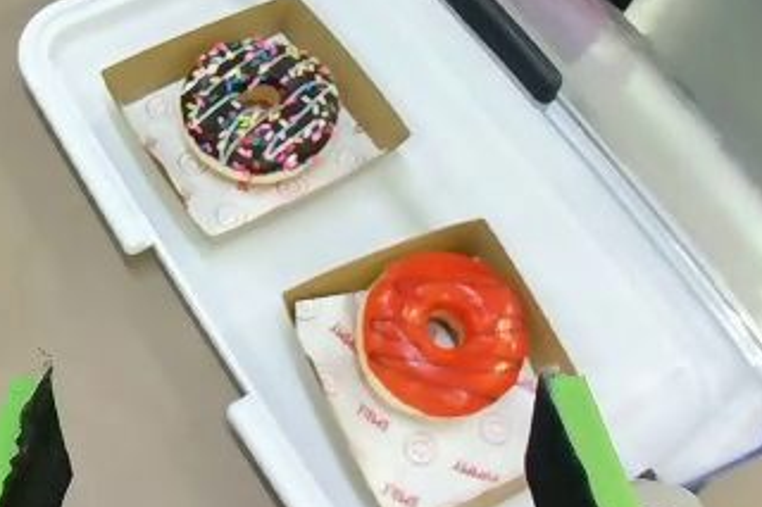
Is the 4 cm finger gap too small to fit the sprinkled donut at x=258, y=96? (Y/N) Y
For the sprinkled donut at x=258, y=96 to end up at the red donut at x=444, y=341, does it shift right or left? Right
Where the sprinkled donut at x=258, y=96 currently is, that's where the paper at x=427, y=470 should go; what's the move in the camera's left/right, up/down and forward/back directions? I need it in centimeters. Left: 9 cm, up: 20 cm and forward: 9 cm
In the image, does the paper at x=427, y=470 appear up or down from the red donut at x=444, y=341? Down
